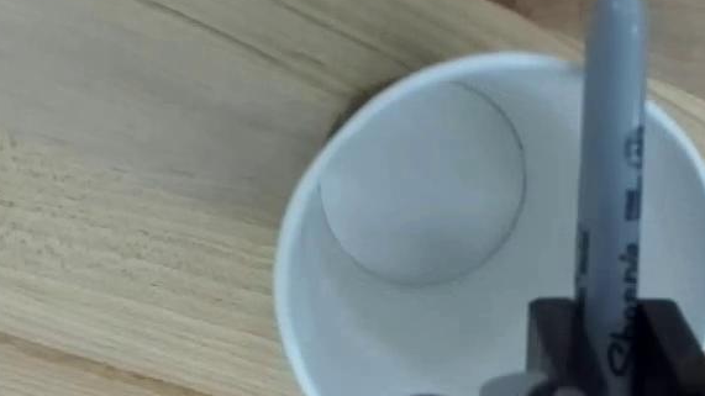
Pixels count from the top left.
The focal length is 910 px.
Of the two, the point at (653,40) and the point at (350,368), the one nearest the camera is the point at (350,368).
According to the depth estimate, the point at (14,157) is 0.262 m from the camera.
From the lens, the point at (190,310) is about 0.276 m away.
